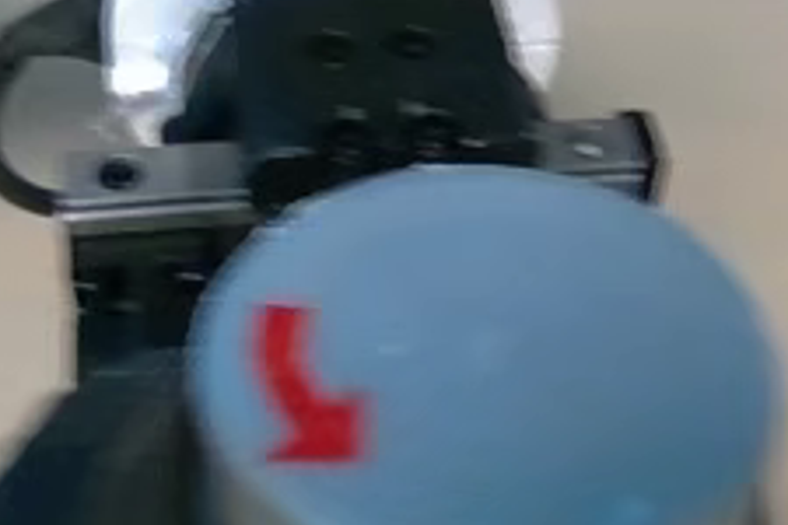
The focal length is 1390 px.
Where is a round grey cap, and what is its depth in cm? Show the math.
Location: (485, 386)
Opposite edges: (194, 406), (775, 406)
Apparent size = 775 - 194 = 581 px
Physical size ≈ 4.7 cm
Depth = focal length × physical size / apparent size = 1390 × 4.7 / 581 = 11.2 cm
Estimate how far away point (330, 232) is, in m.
0.127
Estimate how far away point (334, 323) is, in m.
0.118
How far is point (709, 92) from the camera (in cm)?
45.3
